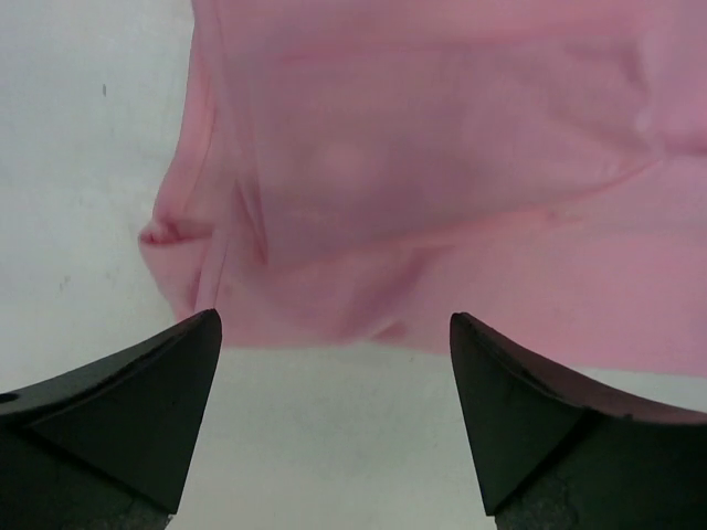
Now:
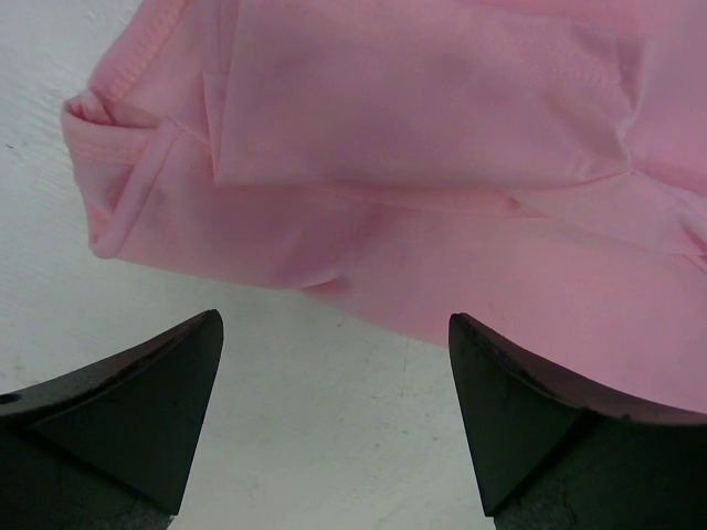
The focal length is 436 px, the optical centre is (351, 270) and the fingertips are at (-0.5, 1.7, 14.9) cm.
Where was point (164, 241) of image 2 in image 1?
[239, 325]
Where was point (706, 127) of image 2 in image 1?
out of view
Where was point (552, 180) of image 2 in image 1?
[583, 186]
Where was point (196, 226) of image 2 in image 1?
[262, 307]
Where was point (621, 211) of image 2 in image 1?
[668, 196]
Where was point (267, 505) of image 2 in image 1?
out of view
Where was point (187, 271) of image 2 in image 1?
[264, 345]
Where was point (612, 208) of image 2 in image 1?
[657, 196]
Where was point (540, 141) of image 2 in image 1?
[560, 155]
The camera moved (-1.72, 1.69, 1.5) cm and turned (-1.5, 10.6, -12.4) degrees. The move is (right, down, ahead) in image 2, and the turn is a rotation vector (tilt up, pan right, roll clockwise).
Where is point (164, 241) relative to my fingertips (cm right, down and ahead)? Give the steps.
Match in image 1: (239, 325)
Lens distortion: small
Corrected for the turn = (239, 325) rotated by (1.5, -10.6, 12.4) degrees = (140, 281)
Disparity in y = 281 − 241 = 40 px
Pixels from centre = 281 − 270 = 11 px
Depth = (focal length × move down − pixels from centre × move ahead) / disparity = (436 × 1.69 − 11 × 1.5) / 40 = (736.84 − 16.5) / 40 = 720.34 / 40 = 18.0 cm
Right of the camera = (x − centre x) × depth / focal length = (164 − 351) × 18.0 / 436 = -7.7 cm
Down from the camera = (y − centre y) × depth / focal length = (241 − 270) × 18.0 / 436 = -1.2 cm
Offset = (right, down, depth) − fingertips = (-7.7, -1.2, 18.0) − (-0.5, 1.7, 14.9) = (-7.2, -2.9, 3.1) cm
Between the fingers? no
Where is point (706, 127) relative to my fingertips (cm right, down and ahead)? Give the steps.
Match in image 1: out of view, so can't triangulate
Estimated depth ≈ 20.9 cm
Right of the camera ≈ 17.3 cm
Down from the camera ≈ -6.9 cm
Offset = (right, down, depth) − fingertips = (17.3, -6.9, 20.9) − (-0.5, 1.7, 14.9) = (17.8, -8.6, 6.0) cm
Between the fingers? no
